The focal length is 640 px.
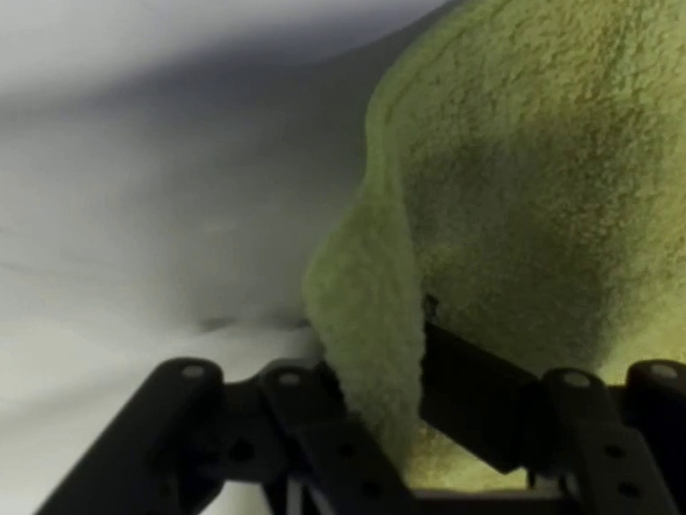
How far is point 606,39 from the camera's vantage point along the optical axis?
0.149 metres

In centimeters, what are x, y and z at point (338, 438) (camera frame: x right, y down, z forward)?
(-0.1, 2.8, 10.1)

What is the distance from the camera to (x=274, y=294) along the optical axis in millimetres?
162

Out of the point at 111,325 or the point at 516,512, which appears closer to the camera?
the point at 516,512

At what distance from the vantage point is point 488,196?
0.515 ft

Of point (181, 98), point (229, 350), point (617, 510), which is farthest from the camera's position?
point (229, 350)

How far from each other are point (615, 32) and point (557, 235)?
0.047m

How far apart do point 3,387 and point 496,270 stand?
0.130 meters

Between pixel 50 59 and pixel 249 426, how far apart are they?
0.302ft

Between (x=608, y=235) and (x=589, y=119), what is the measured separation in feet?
0.093

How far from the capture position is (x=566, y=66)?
0.491 ft

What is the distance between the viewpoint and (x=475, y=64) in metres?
0.146

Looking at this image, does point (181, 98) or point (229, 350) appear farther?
point (229, 350)

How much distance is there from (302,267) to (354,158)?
3.0 centimetres

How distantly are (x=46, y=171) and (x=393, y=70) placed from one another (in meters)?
0.083

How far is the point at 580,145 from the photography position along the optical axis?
0.156m

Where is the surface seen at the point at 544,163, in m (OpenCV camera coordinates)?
(0.046, -0.022, 0.156)

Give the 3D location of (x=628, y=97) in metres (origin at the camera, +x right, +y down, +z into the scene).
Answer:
(0.064, -0.036, 0.153)

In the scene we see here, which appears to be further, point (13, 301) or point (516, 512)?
point (13, 301)

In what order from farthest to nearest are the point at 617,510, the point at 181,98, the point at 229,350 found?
the point at 229,350 > the point at 181,98 > the point at 617,510

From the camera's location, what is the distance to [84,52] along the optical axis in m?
0.138

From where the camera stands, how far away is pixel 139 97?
14.3 cm

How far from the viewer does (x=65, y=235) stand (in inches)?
5.90
